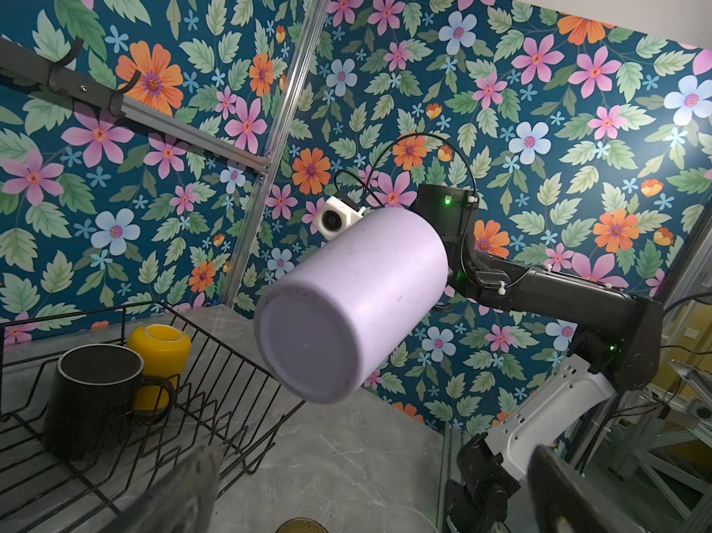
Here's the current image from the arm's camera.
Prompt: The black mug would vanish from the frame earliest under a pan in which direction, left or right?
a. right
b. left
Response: a

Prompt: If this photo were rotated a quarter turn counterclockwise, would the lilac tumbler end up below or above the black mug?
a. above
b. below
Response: a

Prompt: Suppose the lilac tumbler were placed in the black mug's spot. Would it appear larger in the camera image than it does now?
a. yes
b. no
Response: b

